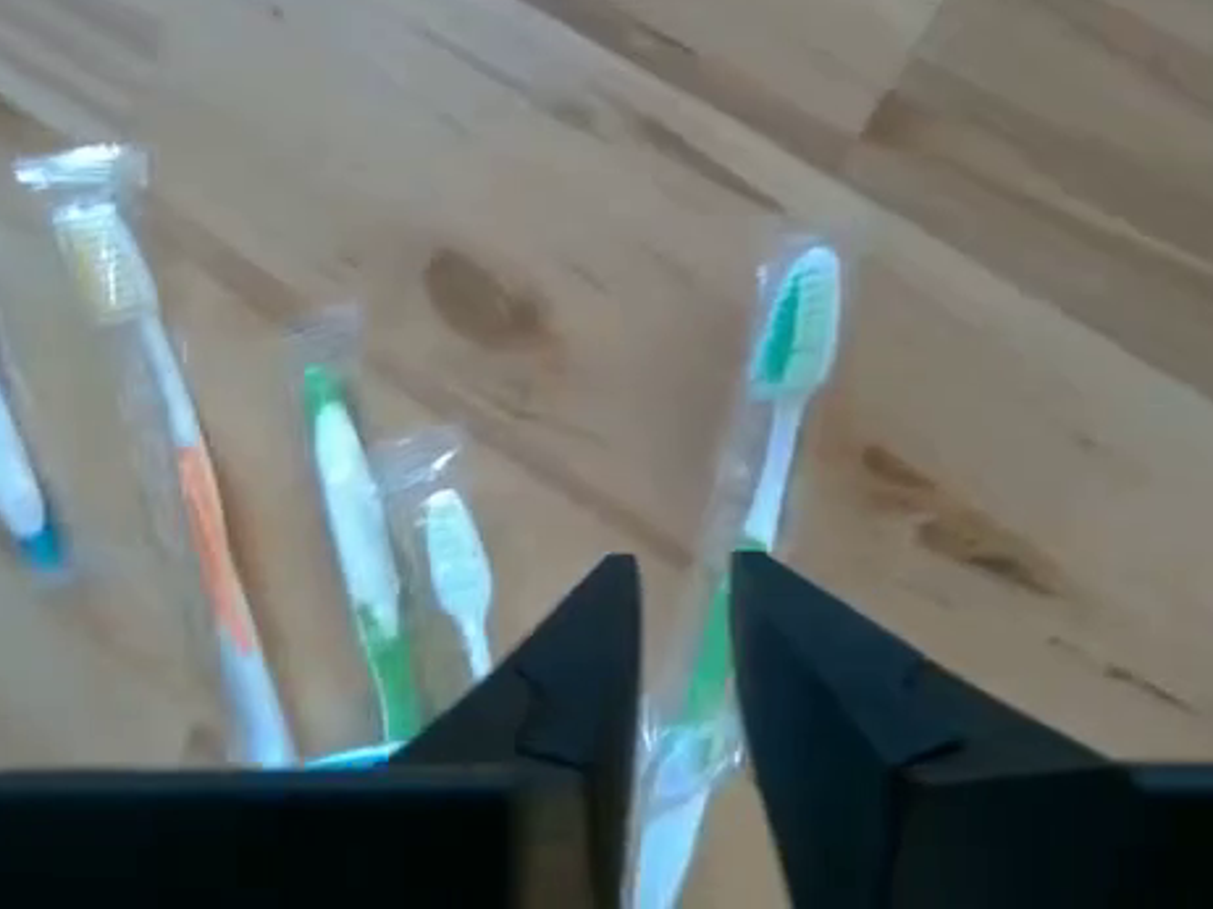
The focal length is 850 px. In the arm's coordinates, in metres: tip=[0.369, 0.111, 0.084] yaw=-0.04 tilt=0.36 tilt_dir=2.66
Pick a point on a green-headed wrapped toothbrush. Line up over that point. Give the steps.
Green-headed wrapped toothbrush: at (796, 337)
Spot straight below the gripper: (791, 441)
Error right in the picture: about 0.001 m
Error up in the picture: about 0.024 m
Picture right, in the arm's axes = (cos(yaw), sin(yaw)) = (cos(-0.04), sin(-0.04)) = (0.999, -0.040)
Picture up, in the arm's axes = (-sin(yaw), cos(yaw)) = (0.040, 0.999)
Move = error right * picture right + error up * picture up = 0.001 * (0.999, -0.040) + 0.024 * (0.040, 0.999) = (0.002, 0.024) m
Target = tip + move = (0.369, 0.111) + (0.002, 0.024) = (0.371, 0.135) m
Distance to move = sqrt(0.002^2 + 0.024^2) = 0.024 m
Lined up already (within 0.02 m)? 0.024 >= 0.02, so no
